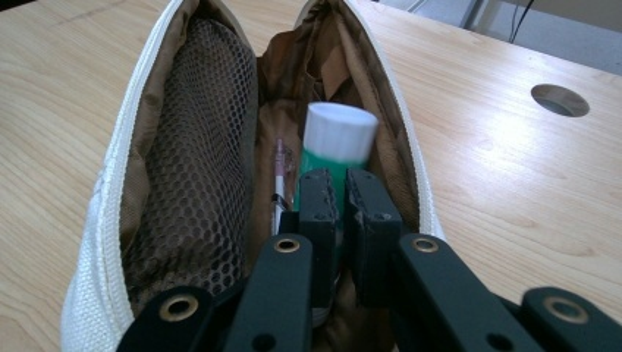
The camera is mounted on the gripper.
Operator: Which is farther out, the thin pen seen at (279,172) or the pencil case seen at (110,204)?
Robot: thin pen
Operator: Pick the nearer of the point at (411,260) and the point at (464,35).
Robot: point at (411,260)
Operator: Tell me which of the point at (619,182) and the point at (49,314) is more distant from the lens.
Robot: point at (619,182)
Operator: How far is the thin pen seen at (279,172) to the pencil case seen at (110,204) in centimetres? Number only.
Robot: 13.8
